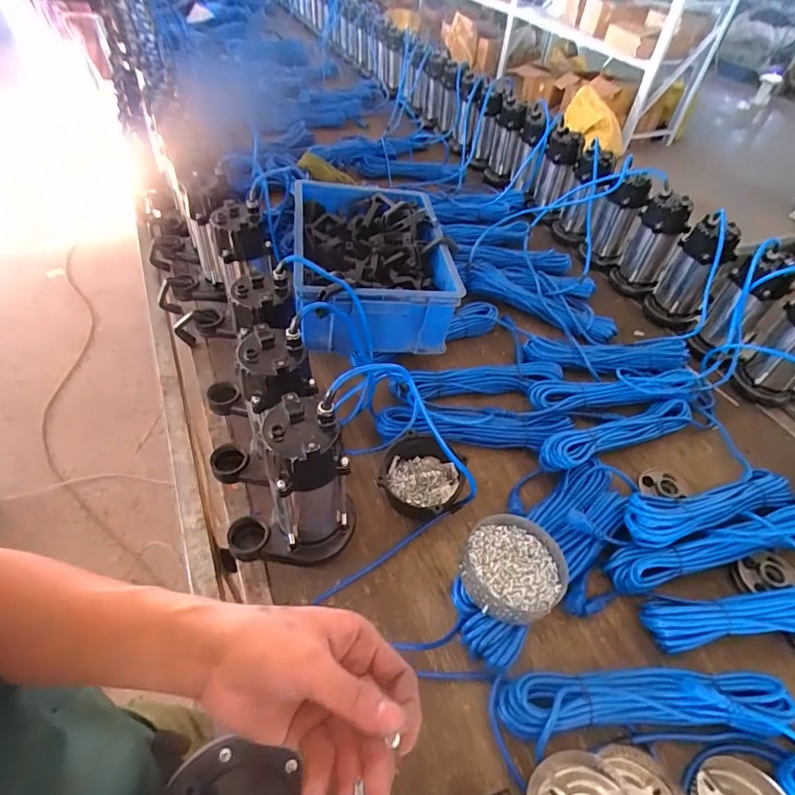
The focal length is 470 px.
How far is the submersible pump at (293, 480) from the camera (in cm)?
57.7
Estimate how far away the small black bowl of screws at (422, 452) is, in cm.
75.3
